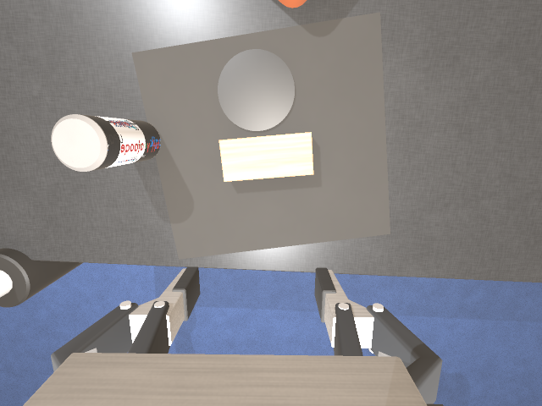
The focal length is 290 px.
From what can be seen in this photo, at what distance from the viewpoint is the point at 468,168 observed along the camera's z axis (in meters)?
0.395

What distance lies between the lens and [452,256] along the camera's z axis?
426mm

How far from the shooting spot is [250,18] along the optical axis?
0.359 meters

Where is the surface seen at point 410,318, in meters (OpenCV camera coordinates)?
(0.577, 0.479, 1.189)

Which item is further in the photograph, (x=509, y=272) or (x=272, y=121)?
(x=509, y=272)

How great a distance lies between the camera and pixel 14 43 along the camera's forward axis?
373 millimetres

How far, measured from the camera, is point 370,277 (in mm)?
1150

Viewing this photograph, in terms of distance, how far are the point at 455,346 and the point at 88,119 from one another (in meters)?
1.506

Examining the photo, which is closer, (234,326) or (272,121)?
(272,121)

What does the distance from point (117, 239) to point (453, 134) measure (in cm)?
50.2

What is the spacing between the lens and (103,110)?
0.390 metres

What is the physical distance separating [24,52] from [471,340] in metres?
1.627

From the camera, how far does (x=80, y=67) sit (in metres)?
0.378

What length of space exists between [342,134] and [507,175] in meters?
0.237

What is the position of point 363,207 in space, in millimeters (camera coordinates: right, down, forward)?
(132, 7, 409)

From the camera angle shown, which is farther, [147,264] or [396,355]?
[147,264]

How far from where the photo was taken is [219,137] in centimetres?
39.2

